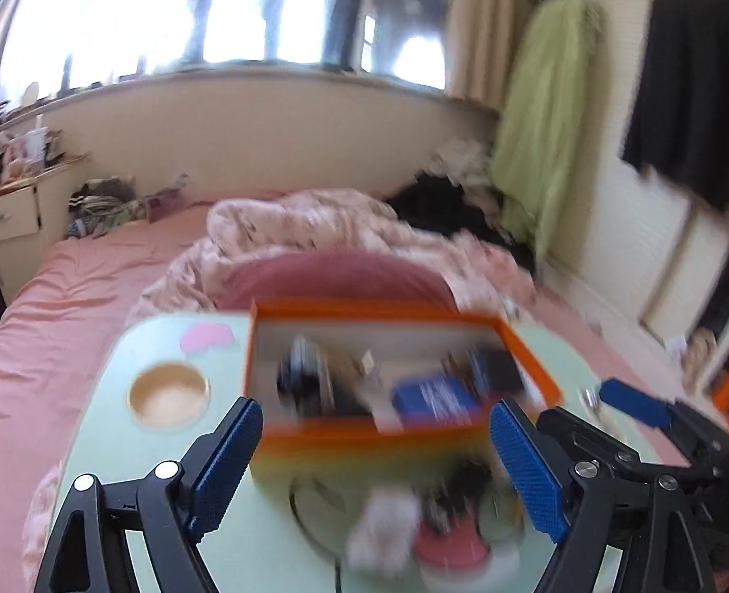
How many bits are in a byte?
Eight bits.
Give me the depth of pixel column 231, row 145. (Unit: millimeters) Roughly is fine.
The camera is separated from pixel column 231, row 145 by 1081mm.
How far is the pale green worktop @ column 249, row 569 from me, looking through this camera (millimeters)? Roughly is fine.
From the look of it, the pale green worktop @ column 249, row 569 is 144mm from the camera.
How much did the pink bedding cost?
Can't tell from a photo.
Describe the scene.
A gripper with blue pads reaches over a pale green table, where an orange-rimmed box holds assorted small items. Behind it is a bed with pink sheets and a rumpled patterned blanket, beneath a row of bright windows. Clothes or fabrics hang on the right.
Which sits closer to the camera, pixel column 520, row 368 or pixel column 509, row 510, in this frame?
Weighing pixel column 520, row 368 against pixel column 509, row 510 for camera distance, the nearer is pixel column 509, row 510.
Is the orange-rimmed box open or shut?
It is open, with its contents visible.
